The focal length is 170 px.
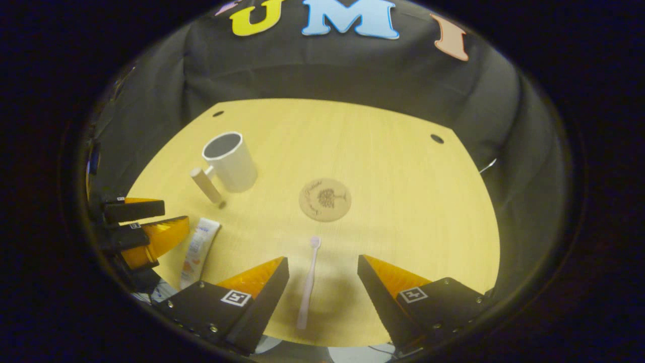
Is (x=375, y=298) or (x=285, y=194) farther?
(x=285, y=194)

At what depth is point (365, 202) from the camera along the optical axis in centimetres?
29.4

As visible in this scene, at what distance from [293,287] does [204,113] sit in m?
0.96

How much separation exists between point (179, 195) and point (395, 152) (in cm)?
57.5

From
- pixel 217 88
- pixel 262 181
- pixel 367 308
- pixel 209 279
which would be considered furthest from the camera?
pixel 217 88

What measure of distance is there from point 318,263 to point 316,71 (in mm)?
699

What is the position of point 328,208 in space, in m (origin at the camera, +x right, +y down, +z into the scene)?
(0.019, 0.023, 0.291)

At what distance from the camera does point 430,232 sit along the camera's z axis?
24.1cm

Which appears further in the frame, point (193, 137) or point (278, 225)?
point (193, 137)

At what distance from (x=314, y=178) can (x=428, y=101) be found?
1.832 feet

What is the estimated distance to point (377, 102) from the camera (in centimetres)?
51.5

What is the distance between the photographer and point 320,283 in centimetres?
21.2

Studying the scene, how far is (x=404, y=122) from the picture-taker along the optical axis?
1.599 ft

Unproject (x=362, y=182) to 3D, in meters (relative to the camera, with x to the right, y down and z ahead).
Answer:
(0.090, -0.033, 0.325)

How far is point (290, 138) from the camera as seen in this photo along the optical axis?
43.3 cm

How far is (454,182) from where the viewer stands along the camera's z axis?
0.30 meters

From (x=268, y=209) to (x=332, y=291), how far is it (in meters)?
0.19

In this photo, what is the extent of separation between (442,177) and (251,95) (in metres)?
0.86

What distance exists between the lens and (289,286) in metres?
0.21

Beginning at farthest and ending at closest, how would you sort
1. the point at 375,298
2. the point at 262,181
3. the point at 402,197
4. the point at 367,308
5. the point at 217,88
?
the point at 217,88, the point at 262,181, the point at 402,197, the point at 367,308, the point at 375,298

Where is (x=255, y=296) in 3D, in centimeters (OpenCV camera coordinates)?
(-3.7, 6.6, 7.6)

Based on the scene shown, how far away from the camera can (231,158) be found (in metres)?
0.23

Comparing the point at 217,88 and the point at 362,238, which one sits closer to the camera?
the point at 362,238
